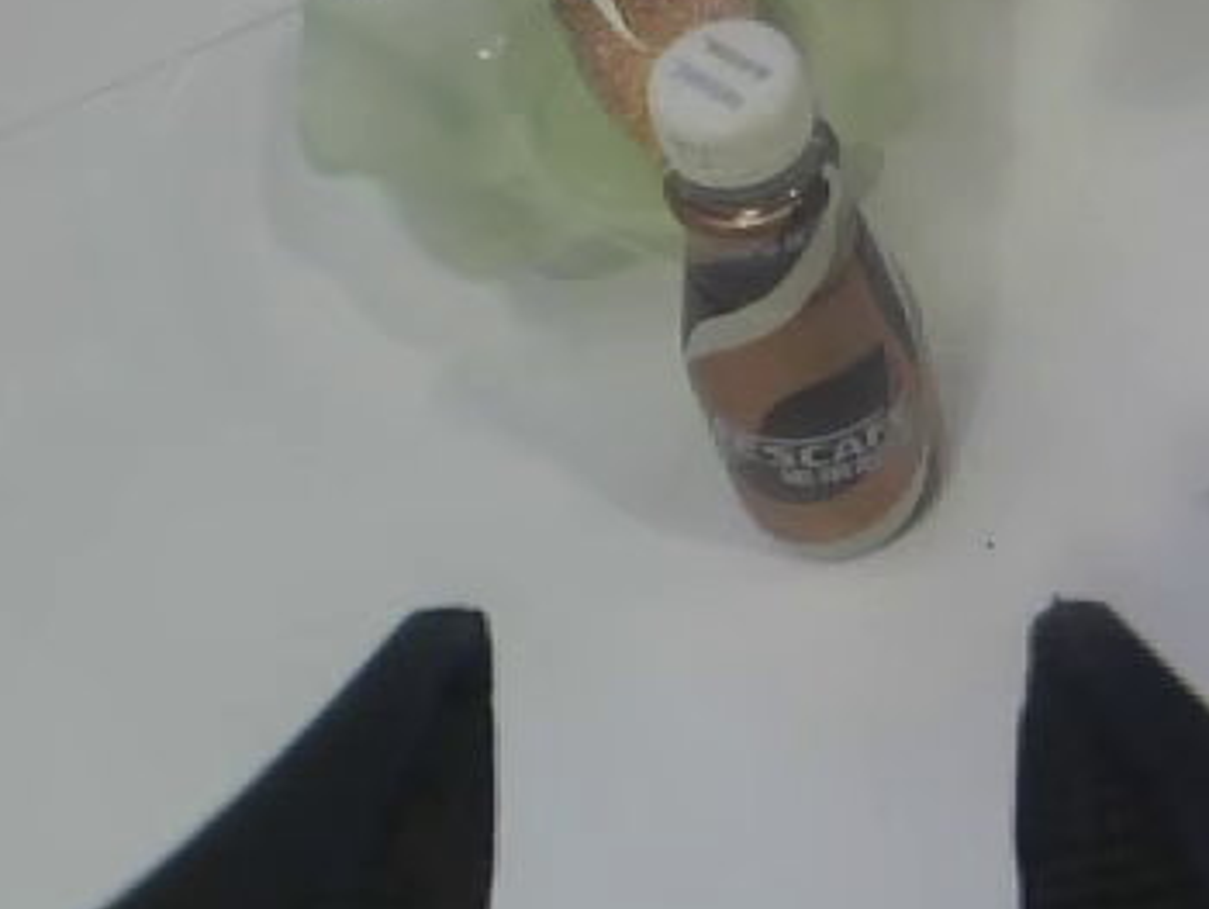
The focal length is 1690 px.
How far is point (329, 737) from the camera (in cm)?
9.7
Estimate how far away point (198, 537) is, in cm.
49.7
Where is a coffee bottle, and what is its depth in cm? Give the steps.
Pixel: (799, 319)
Edge pixels: (685, 310), (891, 266)
Apparent span = √((891 - 685)² + (310 - 266)²) = 211 px
Actual span ≈ 4.7 cm
Distance = focal length · actual span / apparent span = 1690 · 4.7 / 211 = 37.6 cm
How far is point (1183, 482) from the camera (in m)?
0.44
